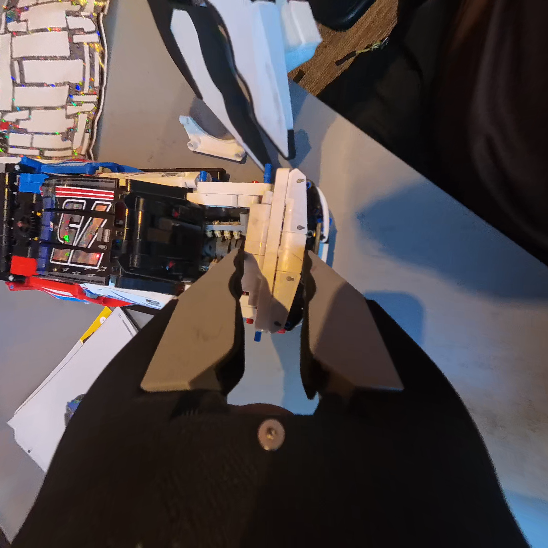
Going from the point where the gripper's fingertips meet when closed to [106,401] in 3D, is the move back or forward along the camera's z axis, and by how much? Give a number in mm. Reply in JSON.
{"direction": "back", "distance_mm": 93}

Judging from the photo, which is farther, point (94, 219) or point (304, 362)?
point (94, 219)

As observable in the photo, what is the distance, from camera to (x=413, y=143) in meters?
0.26

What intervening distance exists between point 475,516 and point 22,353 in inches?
15.79

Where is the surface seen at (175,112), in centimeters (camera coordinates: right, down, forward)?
(-9.6, -15.7, 22.4)

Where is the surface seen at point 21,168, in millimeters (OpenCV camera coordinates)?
(-223, -93, 203)

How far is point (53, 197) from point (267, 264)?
171 mm

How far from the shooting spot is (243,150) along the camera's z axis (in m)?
0.20

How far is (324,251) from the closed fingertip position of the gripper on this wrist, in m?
0.04

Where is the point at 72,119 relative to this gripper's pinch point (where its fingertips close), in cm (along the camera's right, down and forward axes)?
(-21.8, -15.2, 9.7)

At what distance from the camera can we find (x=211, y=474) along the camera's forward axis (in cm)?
4.4

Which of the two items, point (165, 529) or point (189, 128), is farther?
point (189, 128)

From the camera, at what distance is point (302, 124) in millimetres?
197

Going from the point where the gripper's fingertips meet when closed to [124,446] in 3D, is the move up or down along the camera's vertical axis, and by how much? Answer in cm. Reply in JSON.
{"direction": "down", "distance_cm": 5.3}

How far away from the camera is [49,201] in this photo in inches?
6.91

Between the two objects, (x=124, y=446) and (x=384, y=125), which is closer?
(x=124, y=446)

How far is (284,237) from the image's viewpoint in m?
0.14

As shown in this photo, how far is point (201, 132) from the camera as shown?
212 millimetres

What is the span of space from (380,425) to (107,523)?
56mm

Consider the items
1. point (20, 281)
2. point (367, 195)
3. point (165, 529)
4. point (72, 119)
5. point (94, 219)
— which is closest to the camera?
point (165, 529)

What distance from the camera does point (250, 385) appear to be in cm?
20.6

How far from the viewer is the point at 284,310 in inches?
5.52

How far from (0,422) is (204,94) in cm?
42.4

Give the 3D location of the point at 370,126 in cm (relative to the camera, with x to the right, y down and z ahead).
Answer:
(11.2, -16.9, 26.5)

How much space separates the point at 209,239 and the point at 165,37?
132mm

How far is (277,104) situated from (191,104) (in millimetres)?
145

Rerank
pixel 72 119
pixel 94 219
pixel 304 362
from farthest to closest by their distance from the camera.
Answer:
pixel 72 119 > pixel 94 219 > pixel 304 362
